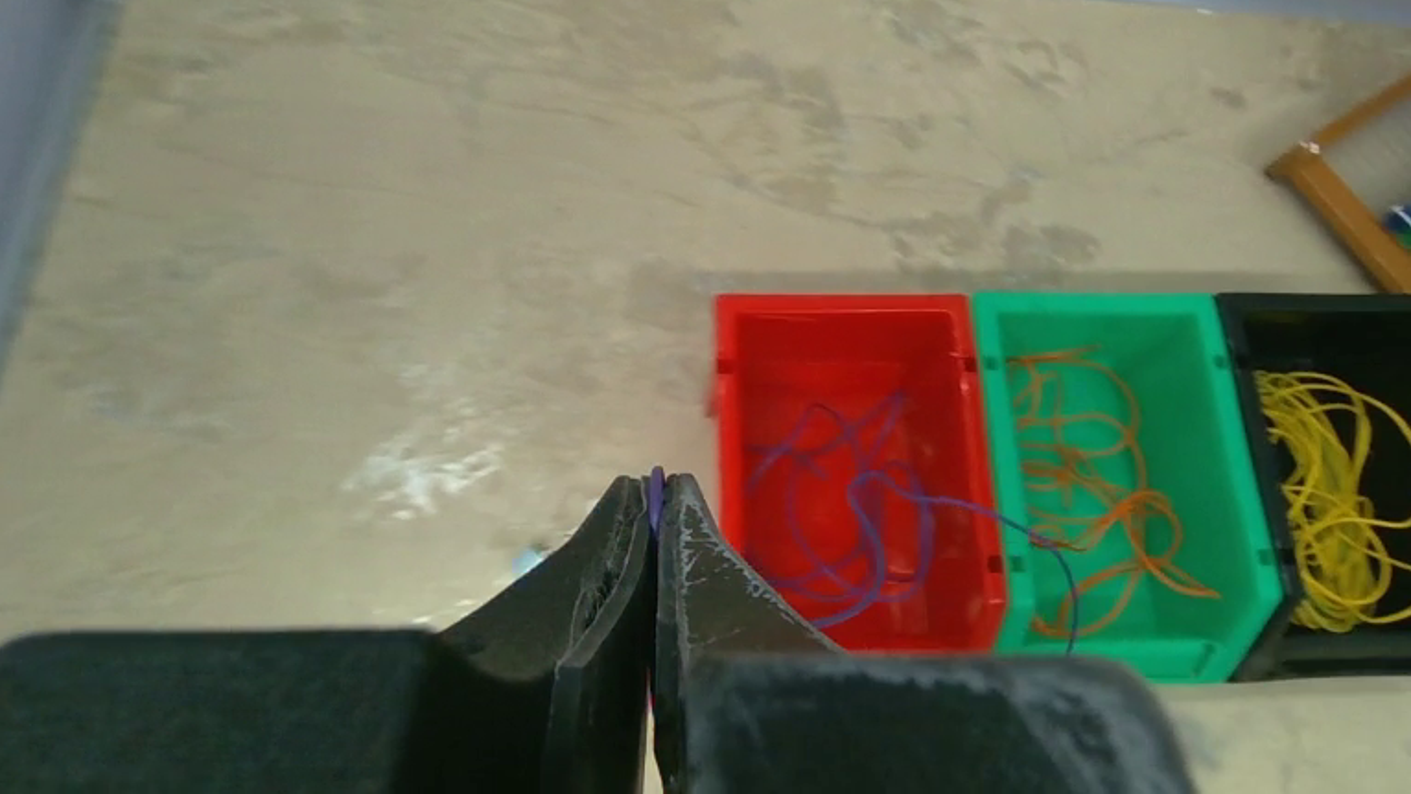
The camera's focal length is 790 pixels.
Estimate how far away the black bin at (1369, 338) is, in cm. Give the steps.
Real size ≈ 18.1 cm
Edge pixels: (1342, 295), (1355, 672)
Size in the image = √((1355 - 1342)² + (672 - 295)²) = 377 px
Distance = focal length · real size / size in the image = 790 · 18.1 / 377 = 37.9 cm
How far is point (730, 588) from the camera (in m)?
0.09
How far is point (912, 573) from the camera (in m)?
0.41
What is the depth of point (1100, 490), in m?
0.42
